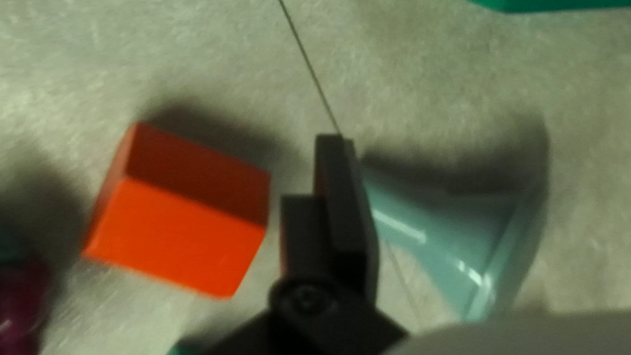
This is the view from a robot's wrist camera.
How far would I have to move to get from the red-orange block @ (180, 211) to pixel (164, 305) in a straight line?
The vector from the red-orange block @ (180, 211) to pixel (164, 305) has a length of 6.0cm.
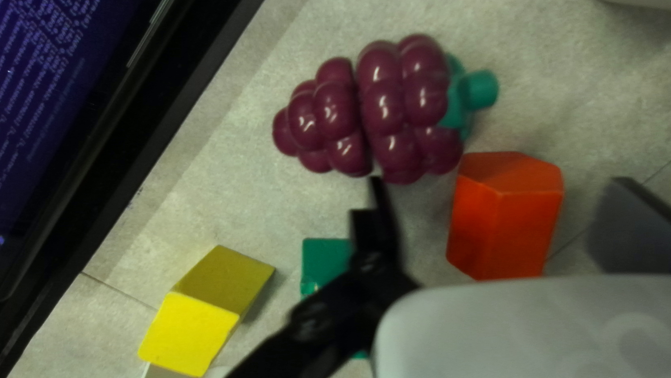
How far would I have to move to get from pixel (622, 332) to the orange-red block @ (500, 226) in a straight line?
The vector from pixel (622, 332) to the orange-red block @ (500, 226) has a length of 7.8cm.
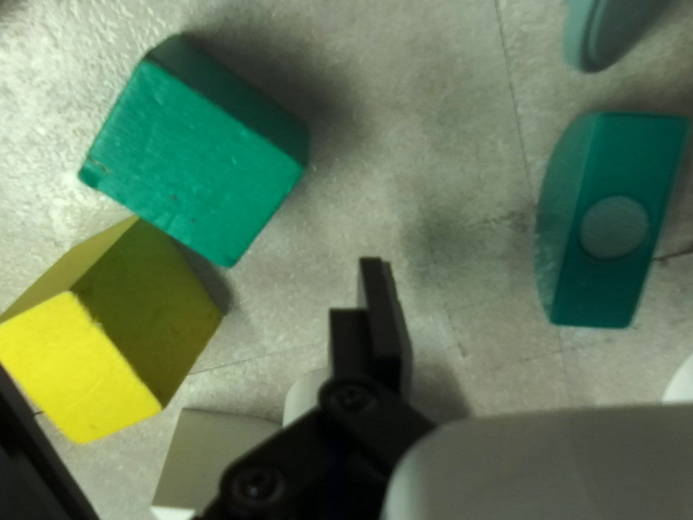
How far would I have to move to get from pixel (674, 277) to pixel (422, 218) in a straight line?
The vector from pixel (674, 277) to pixel (422, 218) has a length of 7.4cm.
